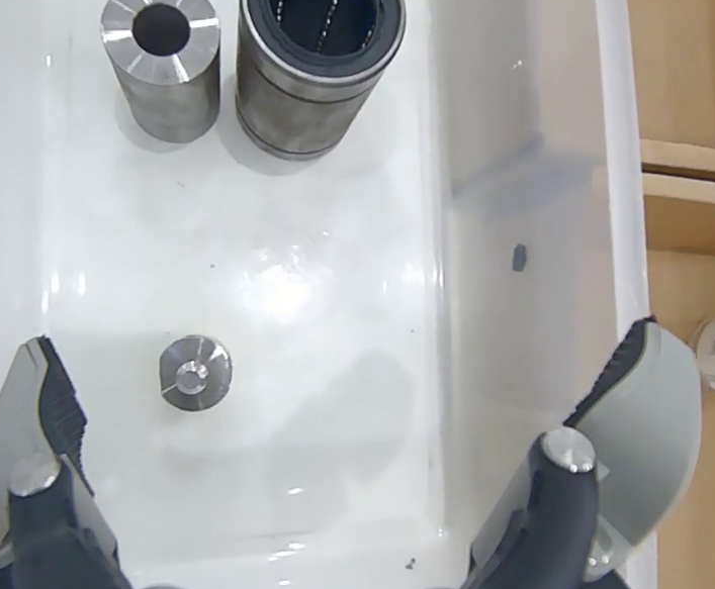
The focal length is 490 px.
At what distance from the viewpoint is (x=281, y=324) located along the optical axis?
0.682 feet

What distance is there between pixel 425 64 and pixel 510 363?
14.5 cm

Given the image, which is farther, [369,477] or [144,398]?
[369,477]

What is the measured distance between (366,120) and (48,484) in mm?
193

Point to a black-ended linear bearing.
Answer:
[321,53]

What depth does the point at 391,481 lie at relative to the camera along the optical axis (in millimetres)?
218

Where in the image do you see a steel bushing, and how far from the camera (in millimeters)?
(160, 53), 163 millimeters

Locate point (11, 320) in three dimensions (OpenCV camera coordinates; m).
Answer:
(-0.135, 0.010, 0.176)

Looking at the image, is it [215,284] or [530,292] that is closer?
[530,292]

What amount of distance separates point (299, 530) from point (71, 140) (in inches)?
7.52

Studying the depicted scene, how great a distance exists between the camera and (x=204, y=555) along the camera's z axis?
7.69 inches

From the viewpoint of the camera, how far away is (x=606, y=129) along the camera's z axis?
0.454 feet

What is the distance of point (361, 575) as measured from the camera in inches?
8.35

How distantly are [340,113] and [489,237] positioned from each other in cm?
7.6

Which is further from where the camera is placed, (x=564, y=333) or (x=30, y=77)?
(x=30, y=77)

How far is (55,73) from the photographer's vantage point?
0.621 feet

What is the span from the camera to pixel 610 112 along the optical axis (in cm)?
13.9

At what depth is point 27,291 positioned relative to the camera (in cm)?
18.1

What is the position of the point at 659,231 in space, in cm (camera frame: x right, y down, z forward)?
(13.5, -2.8, 22.3)
